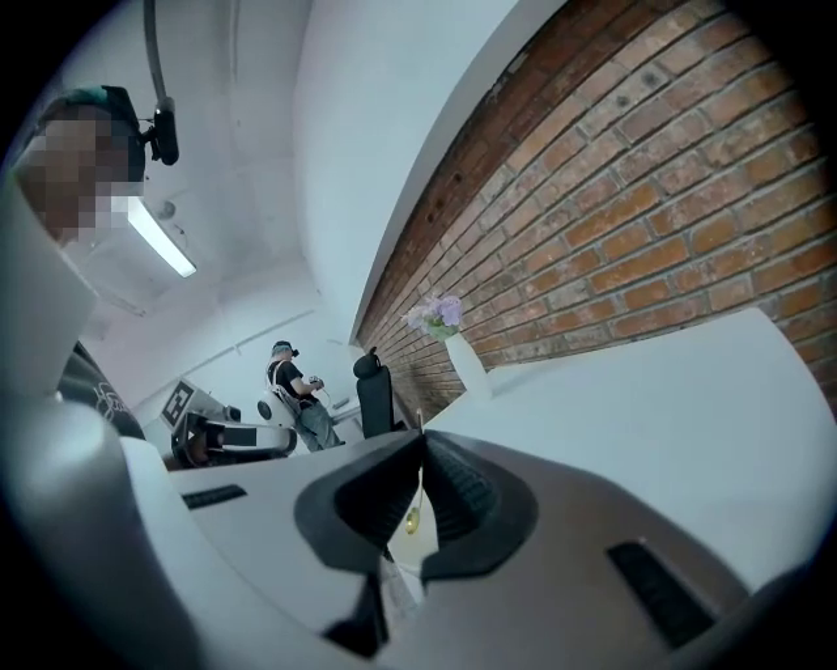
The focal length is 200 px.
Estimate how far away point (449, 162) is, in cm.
51.2
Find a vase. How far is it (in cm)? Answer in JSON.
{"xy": [466, 361], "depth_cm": 54.0}
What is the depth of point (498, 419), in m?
0.432
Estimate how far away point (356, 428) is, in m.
2.442
